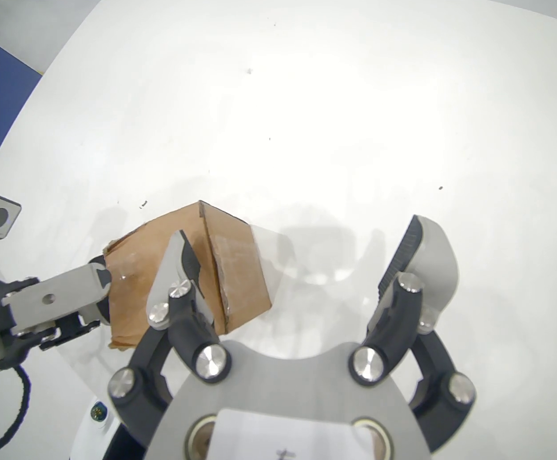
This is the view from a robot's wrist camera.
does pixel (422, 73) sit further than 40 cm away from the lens No
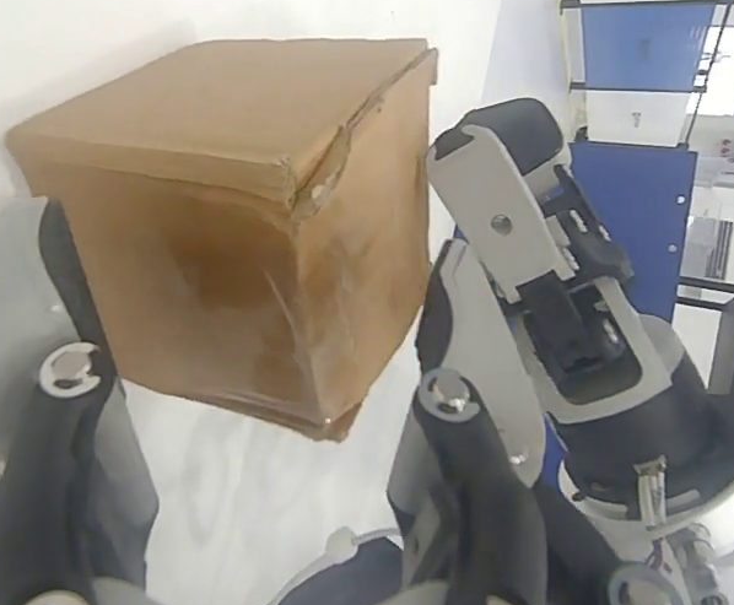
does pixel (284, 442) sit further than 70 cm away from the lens No
